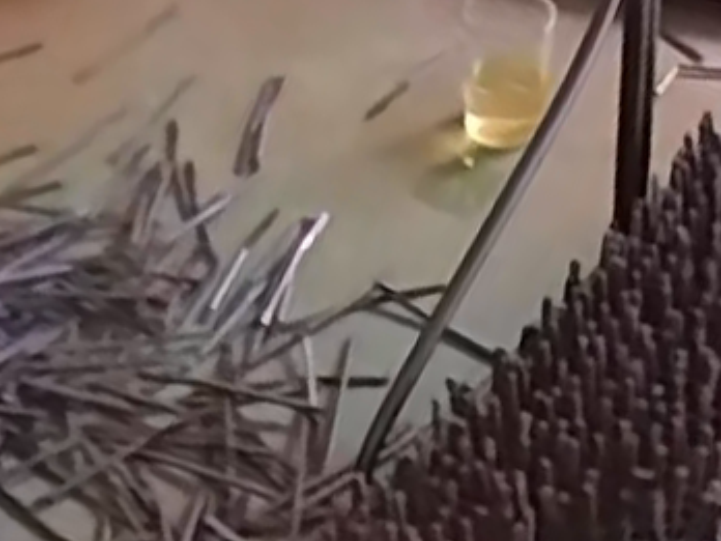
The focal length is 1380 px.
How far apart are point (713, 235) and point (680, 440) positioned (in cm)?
11.5

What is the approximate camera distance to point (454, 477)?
49.3 cm

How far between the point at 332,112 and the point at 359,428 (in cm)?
25.2

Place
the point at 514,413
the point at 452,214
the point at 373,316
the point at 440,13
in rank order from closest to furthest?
the point at 514,413 < the point at 373,316 < the point at 452,214 < the point at 440,13

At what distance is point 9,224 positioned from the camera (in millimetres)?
787

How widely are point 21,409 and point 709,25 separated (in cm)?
51.7

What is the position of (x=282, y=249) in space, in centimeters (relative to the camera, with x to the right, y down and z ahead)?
(-4.3, -1.1, 77.3)

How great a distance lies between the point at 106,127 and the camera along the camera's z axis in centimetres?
87.3

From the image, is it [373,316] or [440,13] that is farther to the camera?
[440,13]

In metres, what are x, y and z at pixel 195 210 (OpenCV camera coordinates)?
(-0.094, -0.034, 0.805)

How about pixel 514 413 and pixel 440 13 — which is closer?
pixel 514 413

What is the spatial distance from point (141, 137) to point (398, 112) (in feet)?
0.518

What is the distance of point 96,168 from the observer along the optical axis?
2.757 ft

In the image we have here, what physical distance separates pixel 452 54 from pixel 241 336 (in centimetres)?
25.4

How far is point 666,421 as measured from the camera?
1.661 feet

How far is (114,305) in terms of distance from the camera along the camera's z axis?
0.732m

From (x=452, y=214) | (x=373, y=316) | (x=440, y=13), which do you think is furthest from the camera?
(x=440, y=13)

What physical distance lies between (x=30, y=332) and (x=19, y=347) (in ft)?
0.059

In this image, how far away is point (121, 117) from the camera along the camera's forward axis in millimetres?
881

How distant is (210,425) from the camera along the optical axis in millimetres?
669

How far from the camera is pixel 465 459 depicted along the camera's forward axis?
0.498 m

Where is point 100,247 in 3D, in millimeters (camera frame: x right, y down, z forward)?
(-142, -12, 771)
